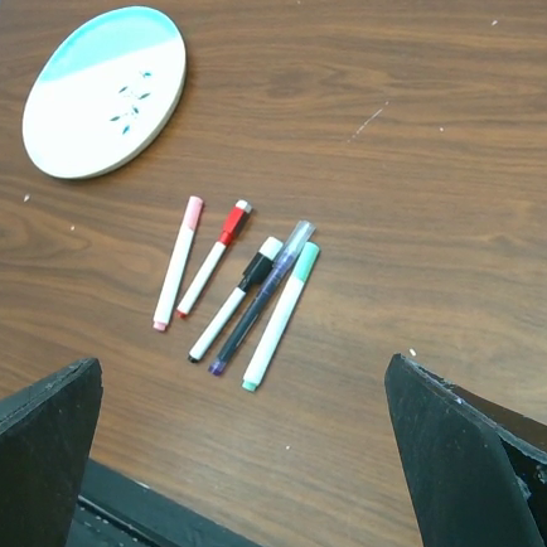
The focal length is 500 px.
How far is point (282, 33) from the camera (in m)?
0.47
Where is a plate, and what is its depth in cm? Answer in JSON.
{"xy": [105, 95], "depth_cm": 52.8}
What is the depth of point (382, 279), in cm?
36.5
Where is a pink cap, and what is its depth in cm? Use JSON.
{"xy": [194, 202], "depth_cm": 44.2}
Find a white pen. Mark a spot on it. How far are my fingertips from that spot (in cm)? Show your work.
Where the fingertips would meet: at (241, 370), depth: about 14.9 cm
White pen: at (183, 242), depth: about 43.6 cm
Ahead = object depth - fingertip depth = 43.6 - 14.9 = 28.7 cm
Right of the fingertips: about -5.3 cm
Down from the fingertips: about -7.7 cm
Distance = sqrt(ahead^2 + right^2 + down^2) = sqrt(28.7^2 + (-5.3)^2 + (-7.7)^2) = 30.2 cm
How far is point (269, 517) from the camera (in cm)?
35.1
